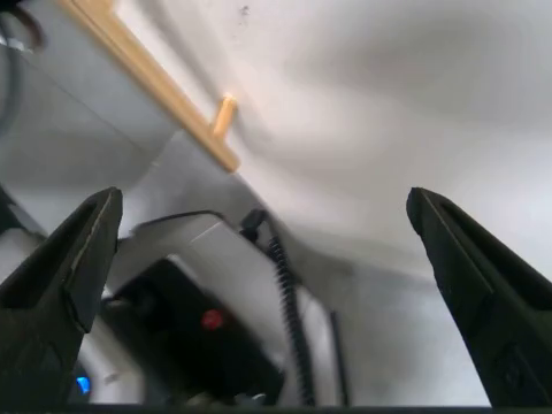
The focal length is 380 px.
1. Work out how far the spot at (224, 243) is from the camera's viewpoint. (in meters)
Roughly 0.701 meters.
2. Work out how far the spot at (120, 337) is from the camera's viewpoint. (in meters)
Roughly 0.503 meters.
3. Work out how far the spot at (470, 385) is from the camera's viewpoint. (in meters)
Roughly 0.617 meters.
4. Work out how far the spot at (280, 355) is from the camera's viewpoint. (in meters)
Roughly 0.643 meters.
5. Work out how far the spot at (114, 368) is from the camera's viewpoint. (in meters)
Roughly 0.469 meters.
